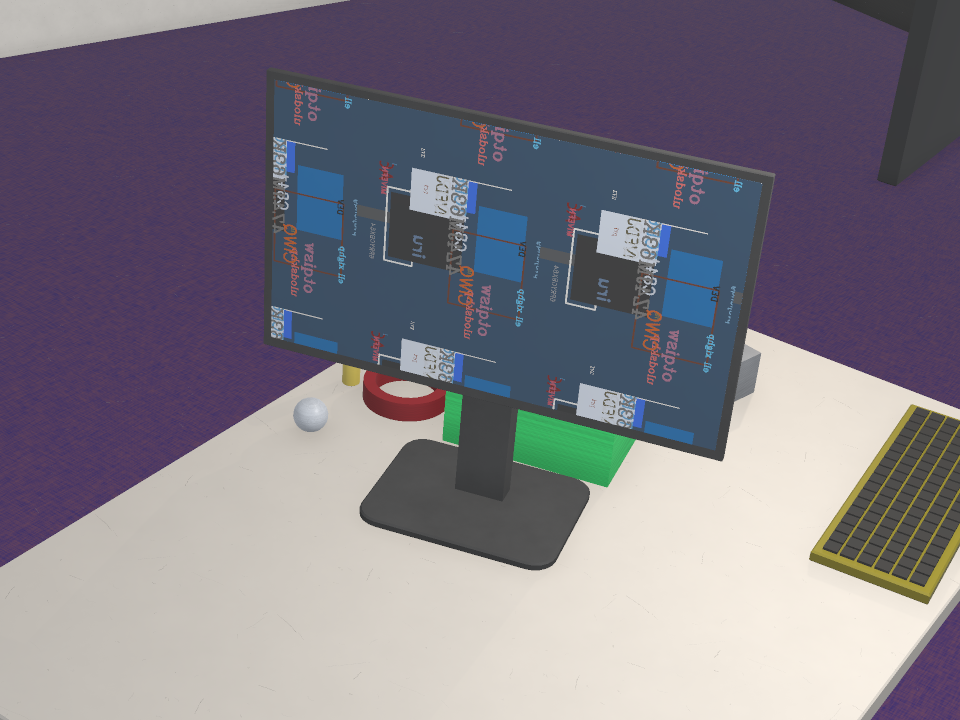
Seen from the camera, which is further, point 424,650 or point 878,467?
point 878,467

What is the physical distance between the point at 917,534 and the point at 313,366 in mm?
1954

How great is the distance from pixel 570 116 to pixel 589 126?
0.270ft

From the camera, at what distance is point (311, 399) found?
75.06 inches

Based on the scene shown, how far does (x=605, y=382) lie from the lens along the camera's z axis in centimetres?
168.8

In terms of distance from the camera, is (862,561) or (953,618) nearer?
(862,561)

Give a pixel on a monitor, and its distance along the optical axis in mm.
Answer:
[506,292], 1678 mm

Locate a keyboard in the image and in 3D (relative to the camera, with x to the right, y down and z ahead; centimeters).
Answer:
(902, 510), at (46.5, 16.5, 184.6)

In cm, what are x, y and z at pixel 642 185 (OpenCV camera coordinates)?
(15.2, -16.3, 157.2)

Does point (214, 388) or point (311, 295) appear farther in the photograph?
point (214, 388)

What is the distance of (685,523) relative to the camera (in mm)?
1824

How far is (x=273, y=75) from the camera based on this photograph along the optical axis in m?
1.653

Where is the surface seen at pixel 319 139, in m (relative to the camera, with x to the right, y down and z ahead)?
(-0.160, -0.219, 1.669)

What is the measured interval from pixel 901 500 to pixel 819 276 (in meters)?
2.302

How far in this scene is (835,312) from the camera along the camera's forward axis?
395.5 cm

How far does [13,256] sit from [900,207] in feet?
7.516

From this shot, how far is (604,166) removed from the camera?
62.06 inches

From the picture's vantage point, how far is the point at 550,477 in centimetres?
186.2

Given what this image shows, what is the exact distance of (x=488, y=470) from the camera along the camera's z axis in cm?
180.3
